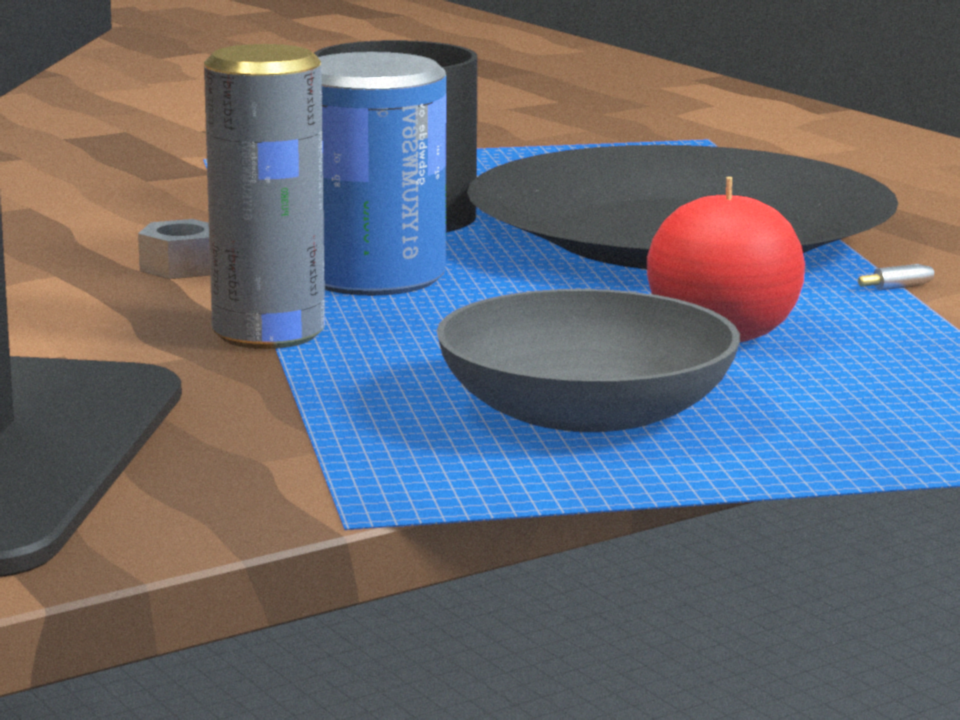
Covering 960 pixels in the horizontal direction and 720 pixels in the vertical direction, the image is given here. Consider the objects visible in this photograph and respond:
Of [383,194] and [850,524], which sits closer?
[383,194]

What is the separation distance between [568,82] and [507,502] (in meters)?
0.813

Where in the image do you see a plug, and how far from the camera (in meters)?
[898, 277], 1.163 meters

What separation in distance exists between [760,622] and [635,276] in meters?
1.539

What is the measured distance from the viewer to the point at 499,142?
147.8 cm

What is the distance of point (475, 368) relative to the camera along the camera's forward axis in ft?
3.091

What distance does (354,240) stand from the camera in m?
1.139

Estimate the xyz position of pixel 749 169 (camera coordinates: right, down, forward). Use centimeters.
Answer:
(15.6, -11.0, 133.9)

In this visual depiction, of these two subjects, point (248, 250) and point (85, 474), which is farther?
point (248, 250)

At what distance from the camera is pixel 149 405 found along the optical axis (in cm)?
96.6

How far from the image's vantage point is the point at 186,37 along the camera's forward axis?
1.817m

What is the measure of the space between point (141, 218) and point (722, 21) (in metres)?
3.107

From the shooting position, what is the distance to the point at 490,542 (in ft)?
2.943

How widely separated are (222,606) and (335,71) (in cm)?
37.5

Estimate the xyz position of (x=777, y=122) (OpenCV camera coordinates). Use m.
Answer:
(0.198, -0.158, 1.540)

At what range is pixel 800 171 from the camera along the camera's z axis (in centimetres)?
132.4

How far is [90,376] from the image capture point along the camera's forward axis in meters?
1.001
